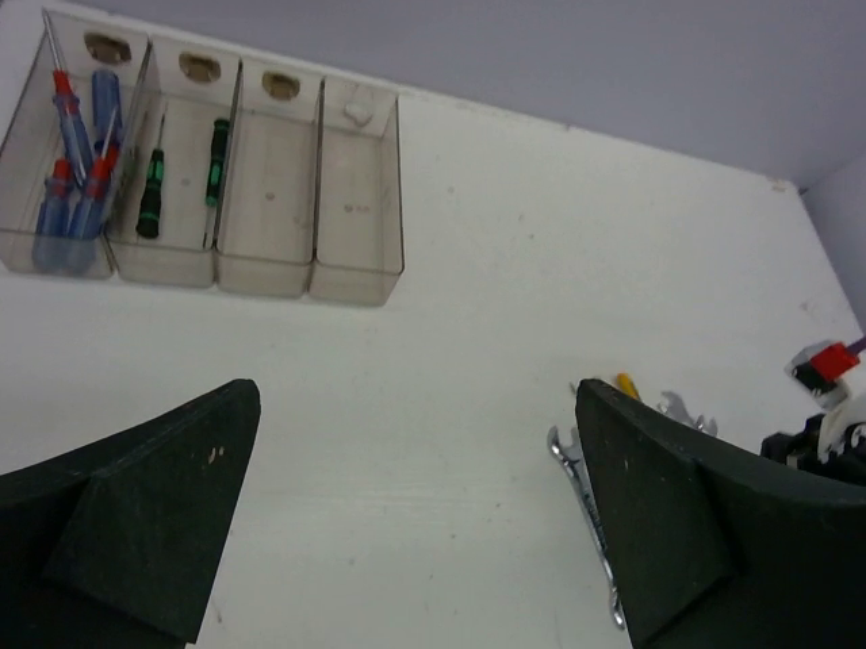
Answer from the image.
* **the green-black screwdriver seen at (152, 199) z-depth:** 18.0in
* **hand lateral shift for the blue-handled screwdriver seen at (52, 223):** Left: 11.9in
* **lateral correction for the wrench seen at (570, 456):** Right
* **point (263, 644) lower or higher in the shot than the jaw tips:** Lower
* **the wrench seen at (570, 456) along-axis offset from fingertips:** 5.6in
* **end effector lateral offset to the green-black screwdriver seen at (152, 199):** Left: 9.6in
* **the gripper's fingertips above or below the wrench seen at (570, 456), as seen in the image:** Above
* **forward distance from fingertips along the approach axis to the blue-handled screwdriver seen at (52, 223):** 9.8in
